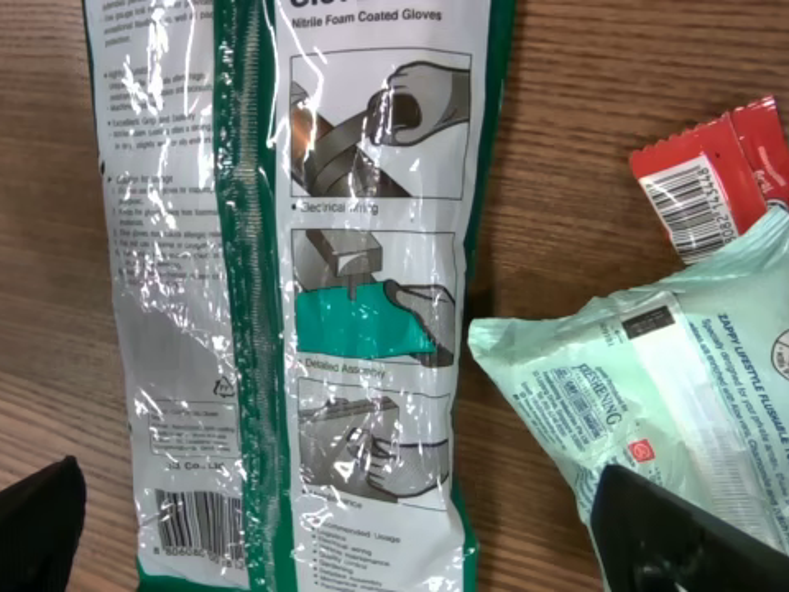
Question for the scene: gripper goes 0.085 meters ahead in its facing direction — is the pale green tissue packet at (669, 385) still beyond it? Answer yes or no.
no

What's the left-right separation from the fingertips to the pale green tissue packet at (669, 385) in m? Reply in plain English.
For the pale green tissue packet at (669, 385): 0.080 meters right.

